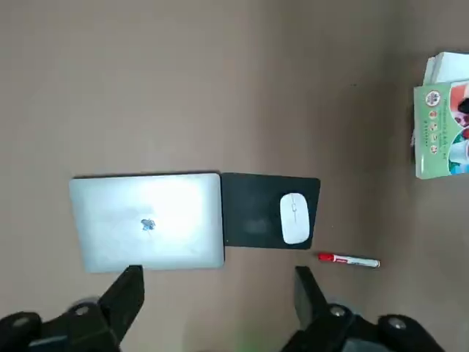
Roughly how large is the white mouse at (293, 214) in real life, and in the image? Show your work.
Physical size ≈ 11.1 cm
Edge pixels: (291, 193), (297, 243)
Apparent size = √((297 − 291)² + (243 − 193)²) = 50 px
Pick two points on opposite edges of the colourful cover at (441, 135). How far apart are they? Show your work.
Physical size ≈ 17.6 cm
Edge pixels: (441, 83), (441, 175)
Apparent size = 175 − 83 = 92 px
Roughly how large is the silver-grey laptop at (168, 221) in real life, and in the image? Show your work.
Physical size ≈ 30.4 cm
Edge pixels: (76, 225), (221, 219)
Apparent size = √((221 − 76)² + (225 − 219)²) = 145 px
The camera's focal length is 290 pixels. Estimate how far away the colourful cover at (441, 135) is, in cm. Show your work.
Distance from the camera = focal length × physical size ÷ apparent size = 290 × 17.6 ÷ 92 = 55.5 cm
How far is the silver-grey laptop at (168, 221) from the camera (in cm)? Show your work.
Distance from the camera = focal length × physical size ÷ apparent size = 290 × 30.4 ÷ 145 = 60.8 cm
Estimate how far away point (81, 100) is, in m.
0.54
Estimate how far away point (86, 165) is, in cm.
56.9
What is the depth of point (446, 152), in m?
0.55
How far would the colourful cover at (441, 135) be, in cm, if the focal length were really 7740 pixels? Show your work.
Distance from the camera = focal length × physical size ÷ apparent size = 7740 × 17.6 ÷ 92 = 1480.7 cm
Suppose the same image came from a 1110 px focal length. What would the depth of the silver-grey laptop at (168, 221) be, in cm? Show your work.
Distance from the camera = focal length × physical size ÷ apparent size = 1110 × 30.4 ÷ 145 = 232.7 cm
